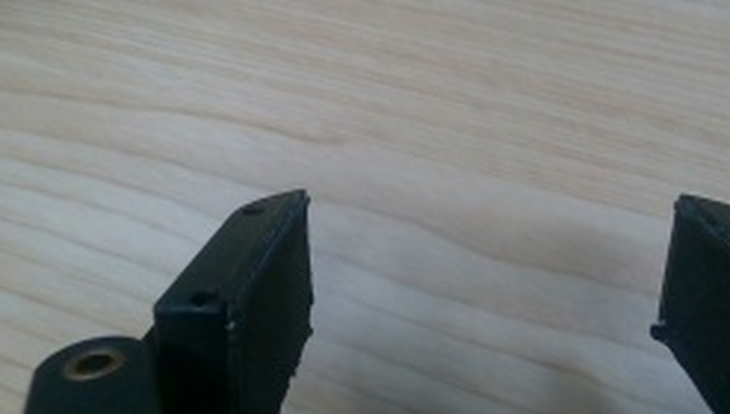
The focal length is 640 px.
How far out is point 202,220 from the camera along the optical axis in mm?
140

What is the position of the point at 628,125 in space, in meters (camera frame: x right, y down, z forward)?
(0.062, -0.019, 0.147)

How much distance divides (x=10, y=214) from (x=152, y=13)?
0.210 ft

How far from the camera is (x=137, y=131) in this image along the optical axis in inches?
6.04

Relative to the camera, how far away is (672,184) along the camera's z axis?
138 millimetres

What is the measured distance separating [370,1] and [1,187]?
99 mm

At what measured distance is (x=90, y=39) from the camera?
0.558 ft

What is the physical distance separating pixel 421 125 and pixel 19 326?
0.303ft

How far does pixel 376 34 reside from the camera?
0.547ft

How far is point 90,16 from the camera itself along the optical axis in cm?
17.5

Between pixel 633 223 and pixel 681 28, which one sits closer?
pixel 633 223

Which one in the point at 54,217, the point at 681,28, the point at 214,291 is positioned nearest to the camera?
the point at 214,291

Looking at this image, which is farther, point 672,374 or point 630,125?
point 630,125

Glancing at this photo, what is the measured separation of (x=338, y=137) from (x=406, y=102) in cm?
1.9

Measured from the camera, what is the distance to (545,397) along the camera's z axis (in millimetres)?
115

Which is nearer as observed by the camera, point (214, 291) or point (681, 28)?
point (214, 291)

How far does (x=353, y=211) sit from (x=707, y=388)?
78 mm

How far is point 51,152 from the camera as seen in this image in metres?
0.152

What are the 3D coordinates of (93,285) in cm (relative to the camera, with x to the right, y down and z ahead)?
(-5.4, 1.6, 13.3)

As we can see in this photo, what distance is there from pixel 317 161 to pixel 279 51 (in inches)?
1.42

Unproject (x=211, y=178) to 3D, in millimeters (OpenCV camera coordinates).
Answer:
(-33, -6, 145)

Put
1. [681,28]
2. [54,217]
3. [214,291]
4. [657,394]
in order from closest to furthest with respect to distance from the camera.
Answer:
1. [214,291]
2. [657,394]
3. [54,217]
4. [681,28]

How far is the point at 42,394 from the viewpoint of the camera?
0.209 ft
